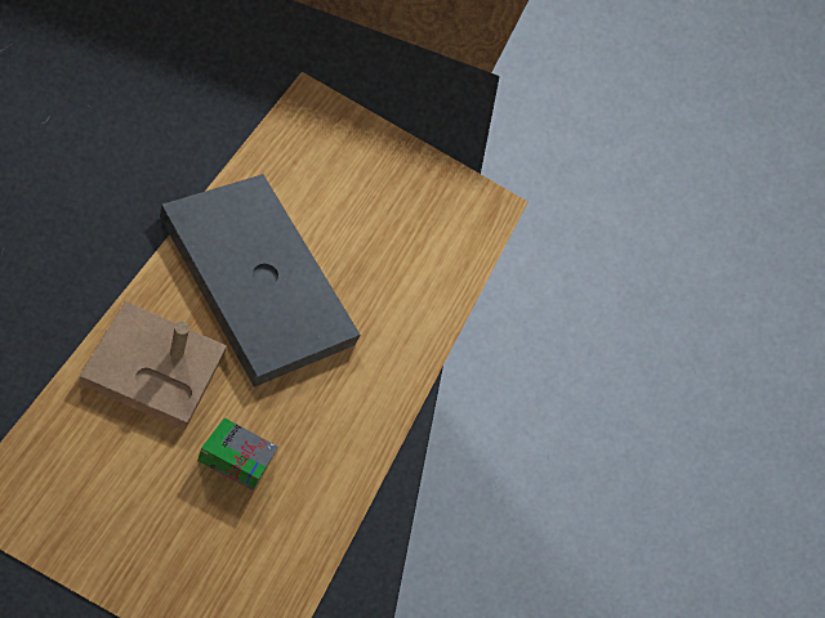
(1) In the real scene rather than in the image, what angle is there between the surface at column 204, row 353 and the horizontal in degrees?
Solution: Approximately 0°
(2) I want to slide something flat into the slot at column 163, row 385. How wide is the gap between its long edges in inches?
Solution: Approximately 0.8 inches
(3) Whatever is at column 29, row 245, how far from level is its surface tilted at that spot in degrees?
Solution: Approximately 0°
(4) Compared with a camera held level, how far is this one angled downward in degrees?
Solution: Approximately 55°
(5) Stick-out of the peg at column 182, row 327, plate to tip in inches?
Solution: Approximately 1.9 inches
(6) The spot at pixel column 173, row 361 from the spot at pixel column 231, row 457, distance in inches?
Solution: Approximately 4.3 inches
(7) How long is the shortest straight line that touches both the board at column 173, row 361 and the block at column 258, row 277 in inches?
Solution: Approximately 0.4 inches
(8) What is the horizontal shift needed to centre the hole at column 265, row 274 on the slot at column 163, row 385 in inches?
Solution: Approximately 6.0 inches
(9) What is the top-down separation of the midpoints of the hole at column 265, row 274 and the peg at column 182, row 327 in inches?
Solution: Approximately 4.7 inches
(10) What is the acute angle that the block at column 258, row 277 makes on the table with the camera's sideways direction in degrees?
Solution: Approximately 58°
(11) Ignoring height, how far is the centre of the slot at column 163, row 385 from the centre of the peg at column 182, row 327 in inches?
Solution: Approximately 1.4 inches
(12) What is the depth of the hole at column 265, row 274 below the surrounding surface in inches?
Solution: Approximately 0.2 inches
